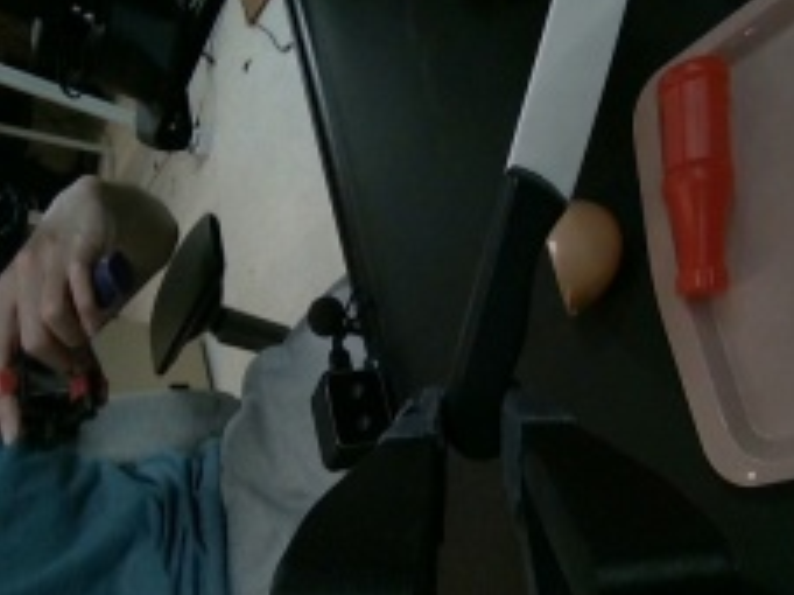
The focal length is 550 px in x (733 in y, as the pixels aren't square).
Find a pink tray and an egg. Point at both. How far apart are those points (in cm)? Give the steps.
Pink tray: at (788, 372), depth ≈ 20.7 cm
Egg: at (585, 243), depth ≈ 24.7 cm
Gap across the image ≈ 7.9 cm
Depth gap = 24.7 − 20.7 = 4.0 cm
Straight-line distance = √(gap across the image² + depth gap²) = √(7.9² + 4.0²) = 8.9 cm
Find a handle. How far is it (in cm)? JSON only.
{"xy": [491, 337], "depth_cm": 12.4}
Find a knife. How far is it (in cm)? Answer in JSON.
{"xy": [571, 71], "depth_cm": 11.5}
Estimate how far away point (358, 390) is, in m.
0.35
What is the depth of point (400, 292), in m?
0.36
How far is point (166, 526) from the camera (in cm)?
65.8
